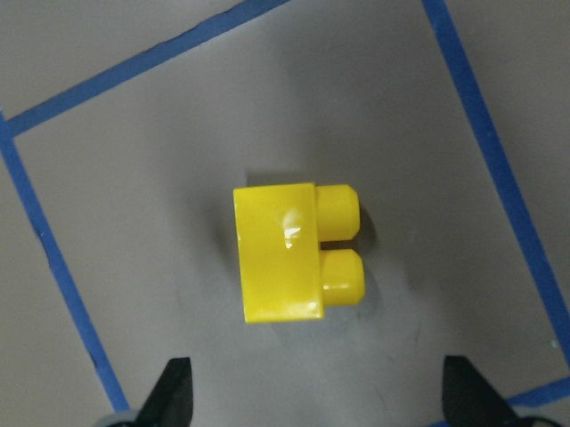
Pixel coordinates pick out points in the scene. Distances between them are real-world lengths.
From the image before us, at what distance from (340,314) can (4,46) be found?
9.18 inches

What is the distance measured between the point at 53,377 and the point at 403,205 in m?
0.22

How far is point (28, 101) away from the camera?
22.5cm

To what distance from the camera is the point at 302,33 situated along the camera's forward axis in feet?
0.68

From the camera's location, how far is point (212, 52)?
213 mm

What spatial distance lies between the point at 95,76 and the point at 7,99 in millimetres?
53

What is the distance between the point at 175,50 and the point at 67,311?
0.517 feet

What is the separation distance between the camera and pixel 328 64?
20.8 cm

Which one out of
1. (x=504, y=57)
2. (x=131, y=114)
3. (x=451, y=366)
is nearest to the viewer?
(x=451, y=366)

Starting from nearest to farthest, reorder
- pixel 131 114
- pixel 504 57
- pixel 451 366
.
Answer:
pixel 451 366
pixel 504 57
pixel 131 114

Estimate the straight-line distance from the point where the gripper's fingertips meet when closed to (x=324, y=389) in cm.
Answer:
7.5

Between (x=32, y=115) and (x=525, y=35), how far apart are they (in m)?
0.26

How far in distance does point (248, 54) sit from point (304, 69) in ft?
0.10

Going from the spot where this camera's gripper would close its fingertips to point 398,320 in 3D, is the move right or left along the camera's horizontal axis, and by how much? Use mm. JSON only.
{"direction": "right", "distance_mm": 46}

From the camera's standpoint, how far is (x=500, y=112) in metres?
0.20

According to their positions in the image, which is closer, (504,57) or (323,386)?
(504,57)

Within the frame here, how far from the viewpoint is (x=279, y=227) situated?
19.1 centimetres

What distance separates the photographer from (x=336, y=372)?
0.733ft

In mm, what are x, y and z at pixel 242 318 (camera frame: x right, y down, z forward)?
(-24, 56, 226)

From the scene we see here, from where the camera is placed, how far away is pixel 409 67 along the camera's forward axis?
8.06 inches

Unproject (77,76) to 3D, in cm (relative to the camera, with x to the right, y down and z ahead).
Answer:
(-11.2, -7.4, 22.1)

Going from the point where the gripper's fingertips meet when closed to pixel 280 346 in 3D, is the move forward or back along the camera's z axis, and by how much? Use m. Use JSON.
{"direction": "forward", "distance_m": 0.065}

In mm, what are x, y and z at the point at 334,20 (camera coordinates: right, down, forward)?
(24, -98, 206)

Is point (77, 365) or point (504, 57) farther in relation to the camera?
point (77, 365)

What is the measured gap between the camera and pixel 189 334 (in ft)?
0.75

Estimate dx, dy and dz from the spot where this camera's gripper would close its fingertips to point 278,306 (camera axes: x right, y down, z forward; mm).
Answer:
(-17, -15, 34)
